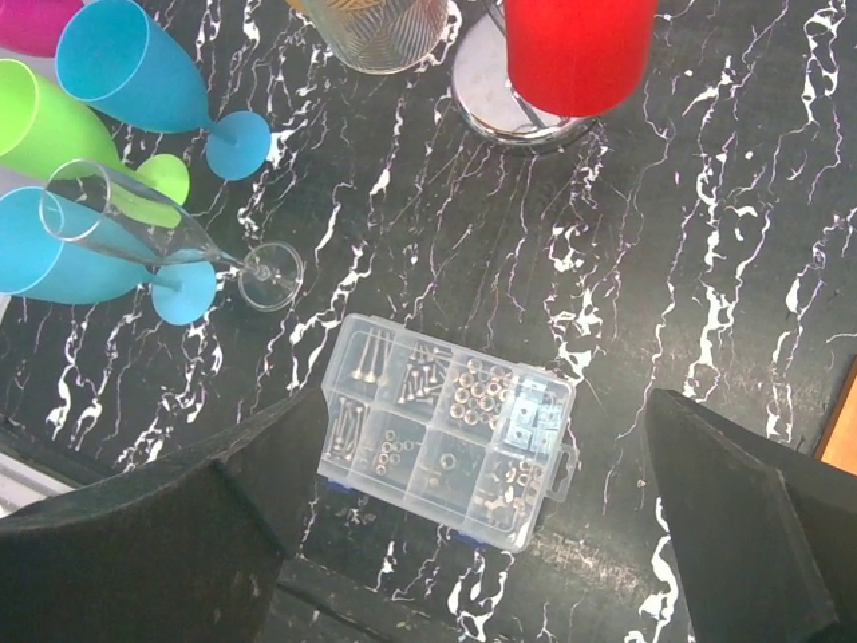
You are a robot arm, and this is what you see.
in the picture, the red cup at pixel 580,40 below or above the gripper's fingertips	above
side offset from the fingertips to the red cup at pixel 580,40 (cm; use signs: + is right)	4.7
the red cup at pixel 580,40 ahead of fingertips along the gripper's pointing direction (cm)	20.2
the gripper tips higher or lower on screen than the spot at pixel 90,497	higher
